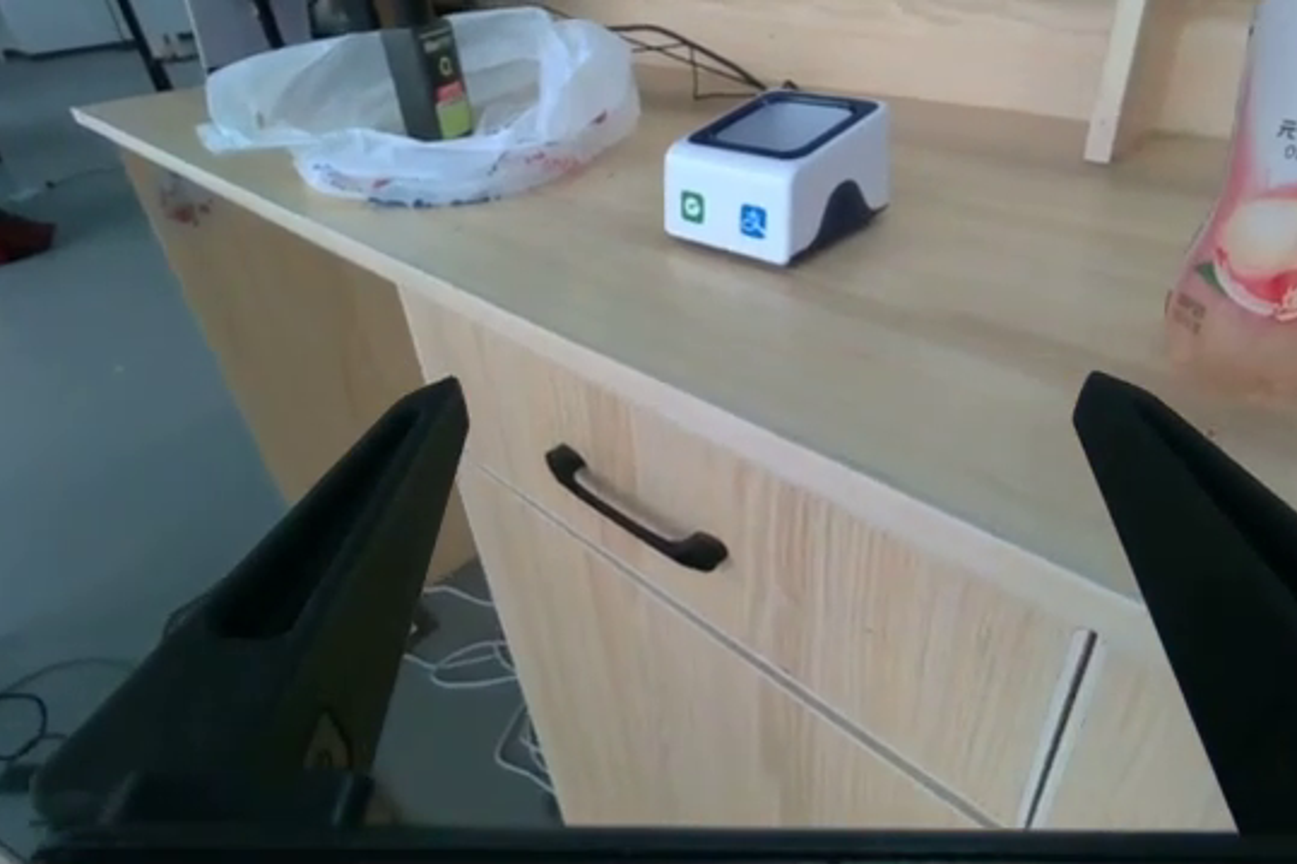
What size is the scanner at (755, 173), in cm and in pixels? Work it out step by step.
Actual span ≈ 13.6 cm
Opposite edges: (664, 162), (889, 191)
Apparent span = √((889 − 664)² + (191 − 162)²) = 227 px
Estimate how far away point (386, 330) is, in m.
1.32
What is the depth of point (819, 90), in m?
0.79
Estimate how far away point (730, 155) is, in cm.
43.6
